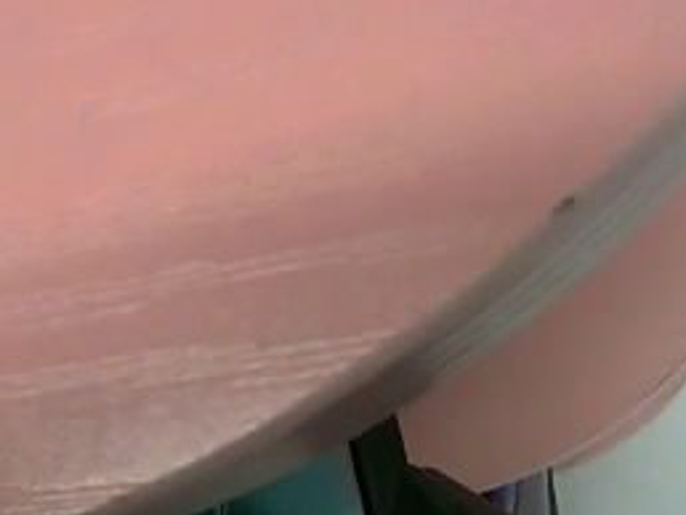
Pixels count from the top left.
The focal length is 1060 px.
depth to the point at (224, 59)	5.7 cm
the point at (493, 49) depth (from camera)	5.3 cm
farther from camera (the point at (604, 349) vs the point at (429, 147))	the point at (604, 349)
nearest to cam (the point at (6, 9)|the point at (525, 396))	the point at (6, 9)
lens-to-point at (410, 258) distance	5.3 cm
